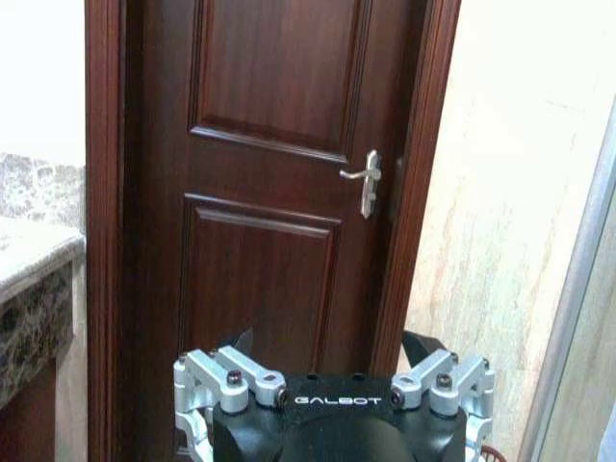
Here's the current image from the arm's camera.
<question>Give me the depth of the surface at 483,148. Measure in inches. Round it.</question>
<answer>Approx. 31 in</answer>
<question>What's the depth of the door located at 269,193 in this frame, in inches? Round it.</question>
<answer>Approx. 33 in</answer>
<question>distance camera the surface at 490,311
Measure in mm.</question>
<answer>Approx. 866 mm</answer>
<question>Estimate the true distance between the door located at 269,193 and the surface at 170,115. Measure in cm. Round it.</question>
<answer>Approx. 28 cm</answer>
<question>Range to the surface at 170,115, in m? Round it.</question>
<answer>Approx. 0.77 m</answer>
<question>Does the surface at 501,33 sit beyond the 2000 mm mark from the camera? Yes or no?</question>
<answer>No</answer>
